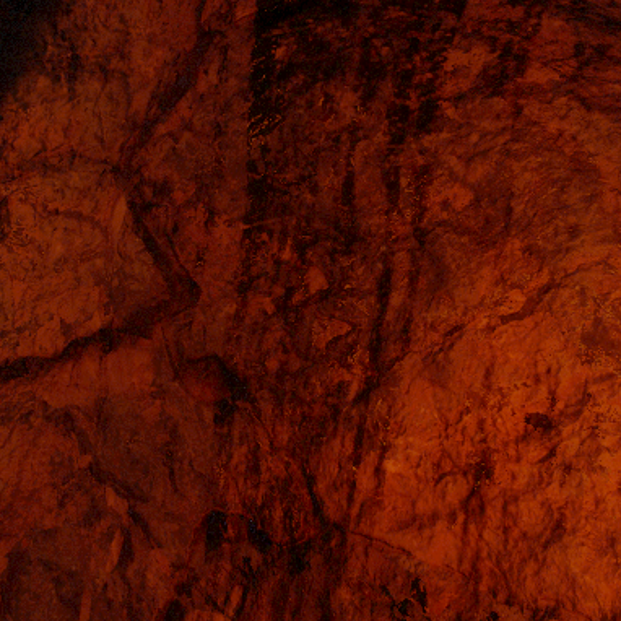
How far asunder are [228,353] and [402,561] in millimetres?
837

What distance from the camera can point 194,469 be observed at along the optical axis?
6.13 feet

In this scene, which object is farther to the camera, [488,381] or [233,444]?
[233,444]

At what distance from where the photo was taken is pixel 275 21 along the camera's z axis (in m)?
1.93

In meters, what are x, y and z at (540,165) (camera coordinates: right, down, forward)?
(0.68, -0.43, 1.44)

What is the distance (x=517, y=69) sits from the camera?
1561mm

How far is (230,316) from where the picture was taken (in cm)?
187

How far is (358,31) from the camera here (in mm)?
1793

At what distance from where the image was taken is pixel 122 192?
2.22 metres

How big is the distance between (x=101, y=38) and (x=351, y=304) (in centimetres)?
186

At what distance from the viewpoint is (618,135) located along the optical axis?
1.38m

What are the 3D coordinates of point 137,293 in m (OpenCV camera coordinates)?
(-0.66, -0.08, 2.06)

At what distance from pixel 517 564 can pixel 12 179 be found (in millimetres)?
2575

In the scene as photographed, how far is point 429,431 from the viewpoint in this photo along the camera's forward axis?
4.74 feet

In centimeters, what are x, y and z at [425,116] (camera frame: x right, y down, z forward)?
(38, -65, 164)

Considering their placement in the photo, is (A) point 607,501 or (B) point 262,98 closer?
(A) point 607,501

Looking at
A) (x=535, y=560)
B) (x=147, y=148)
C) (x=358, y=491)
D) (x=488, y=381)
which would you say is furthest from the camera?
(x=147, y=148)

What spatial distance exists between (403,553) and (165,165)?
1632 mm

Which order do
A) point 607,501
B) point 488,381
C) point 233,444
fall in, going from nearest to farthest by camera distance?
point 607,501 < point 488,381 < point 233,444

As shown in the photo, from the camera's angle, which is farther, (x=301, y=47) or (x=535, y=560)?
(x=301, y=47)

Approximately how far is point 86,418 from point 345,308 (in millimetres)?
1145

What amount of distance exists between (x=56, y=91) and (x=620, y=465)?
272cm

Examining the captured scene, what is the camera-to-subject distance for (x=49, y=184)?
2.46 m
